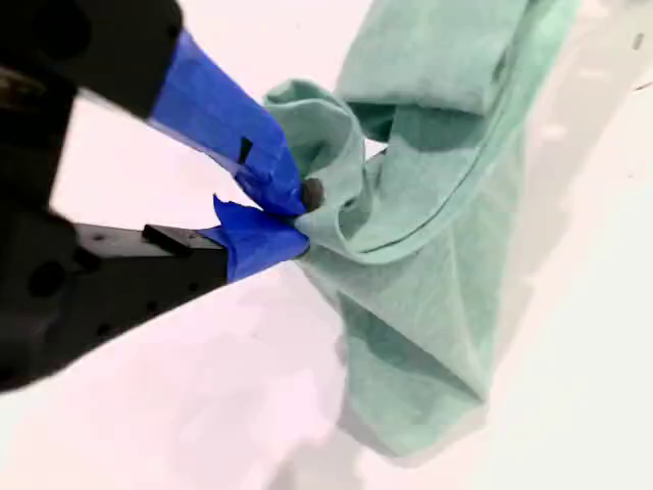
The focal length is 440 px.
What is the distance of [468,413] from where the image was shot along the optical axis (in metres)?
0.185

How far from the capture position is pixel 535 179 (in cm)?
22.7

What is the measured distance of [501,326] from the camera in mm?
198

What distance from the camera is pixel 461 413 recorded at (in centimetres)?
18.2

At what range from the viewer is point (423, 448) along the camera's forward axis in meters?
0.185

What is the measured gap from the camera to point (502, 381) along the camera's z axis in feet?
0.614

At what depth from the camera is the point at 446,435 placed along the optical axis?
7.29 inches
